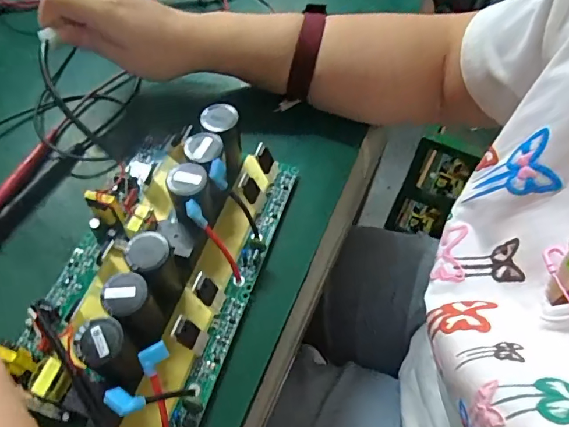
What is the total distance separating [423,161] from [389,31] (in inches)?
19.73

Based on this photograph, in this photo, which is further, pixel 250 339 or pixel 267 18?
pixel 267 18

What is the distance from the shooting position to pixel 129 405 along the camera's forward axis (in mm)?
216

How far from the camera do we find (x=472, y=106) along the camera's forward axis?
383 mm

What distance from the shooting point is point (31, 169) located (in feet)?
1.165

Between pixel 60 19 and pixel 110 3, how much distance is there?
41 millimetres

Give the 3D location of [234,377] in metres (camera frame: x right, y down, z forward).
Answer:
(-0.034, 0.112, 0.282)

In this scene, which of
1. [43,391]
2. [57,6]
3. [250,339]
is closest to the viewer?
[43,391]

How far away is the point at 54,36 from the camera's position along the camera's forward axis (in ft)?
1.124

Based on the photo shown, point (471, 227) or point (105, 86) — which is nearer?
point (471, 227)

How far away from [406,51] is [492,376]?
27.8 cm

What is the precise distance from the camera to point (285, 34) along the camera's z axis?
392 mm

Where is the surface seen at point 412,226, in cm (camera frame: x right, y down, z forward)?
(27.4, 3.3, 95.7)

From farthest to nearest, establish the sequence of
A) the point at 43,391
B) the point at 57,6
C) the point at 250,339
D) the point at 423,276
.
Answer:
the point at 423,276
the point at 57,6
the point at 250,339
the point at 43,391

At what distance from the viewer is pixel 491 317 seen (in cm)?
26.4

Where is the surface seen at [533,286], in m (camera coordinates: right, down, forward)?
(0.152, 0.046, 0.273)

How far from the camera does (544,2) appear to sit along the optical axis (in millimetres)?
304

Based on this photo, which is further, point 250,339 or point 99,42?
point 99,42

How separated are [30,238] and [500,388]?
33.5 centimetres

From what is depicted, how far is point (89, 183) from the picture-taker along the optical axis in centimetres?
36.4

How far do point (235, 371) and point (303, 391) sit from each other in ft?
0.627

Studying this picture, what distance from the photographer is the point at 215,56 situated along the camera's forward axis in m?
0.376

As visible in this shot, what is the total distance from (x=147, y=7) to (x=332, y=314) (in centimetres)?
37.1
